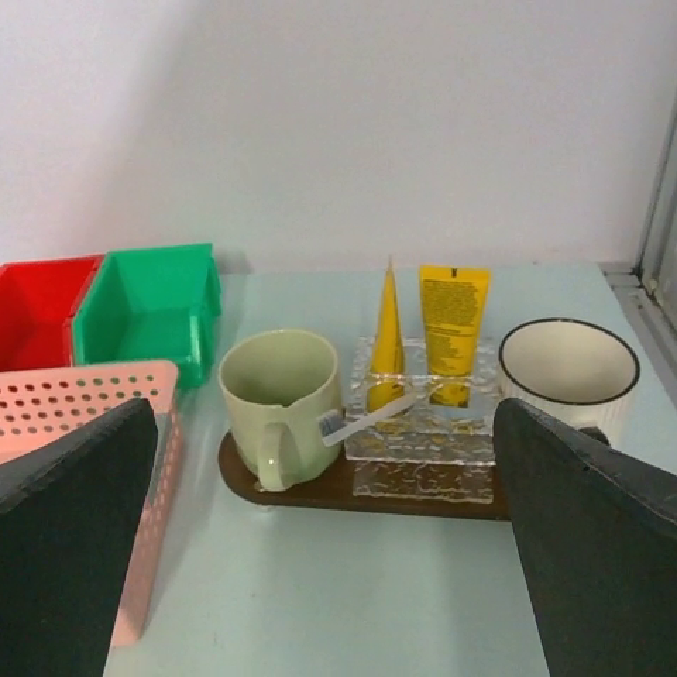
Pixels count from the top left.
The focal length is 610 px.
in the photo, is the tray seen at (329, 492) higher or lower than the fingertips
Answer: Lower
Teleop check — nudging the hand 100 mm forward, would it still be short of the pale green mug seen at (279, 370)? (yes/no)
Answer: Yes
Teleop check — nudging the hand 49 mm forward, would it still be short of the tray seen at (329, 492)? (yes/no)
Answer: Yes
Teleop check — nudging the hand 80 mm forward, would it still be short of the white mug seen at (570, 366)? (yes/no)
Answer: Yes
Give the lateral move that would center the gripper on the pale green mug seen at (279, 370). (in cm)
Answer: Left by 3.4 cm
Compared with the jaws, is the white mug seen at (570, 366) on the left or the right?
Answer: Right
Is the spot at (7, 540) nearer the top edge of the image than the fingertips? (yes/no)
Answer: No
